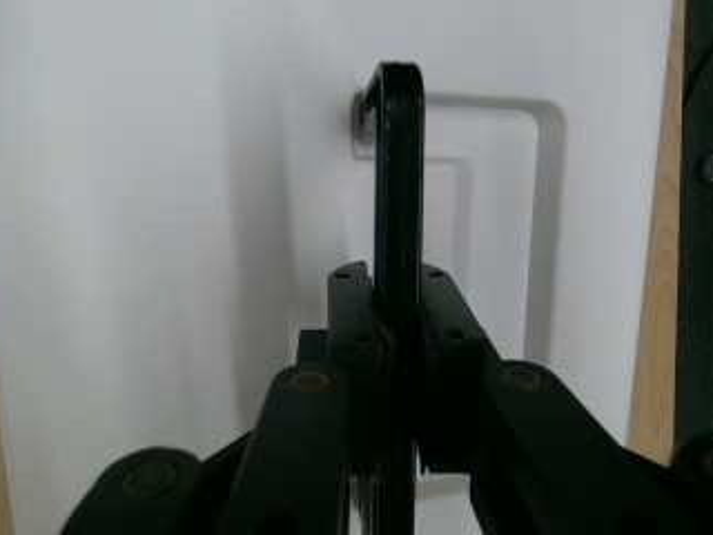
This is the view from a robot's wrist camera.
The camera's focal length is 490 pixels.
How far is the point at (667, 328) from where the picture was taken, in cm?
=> 42.6 cm
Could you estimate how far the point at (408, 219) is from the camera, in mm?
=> 86 mm
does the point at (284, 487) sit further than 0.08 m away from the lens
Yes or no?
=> no
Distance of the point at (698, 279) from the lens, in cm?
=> 129.9 cm
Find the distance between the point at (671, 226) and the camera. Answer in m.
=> 0.412 m
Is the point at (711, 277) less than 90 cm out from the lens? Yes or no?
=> no
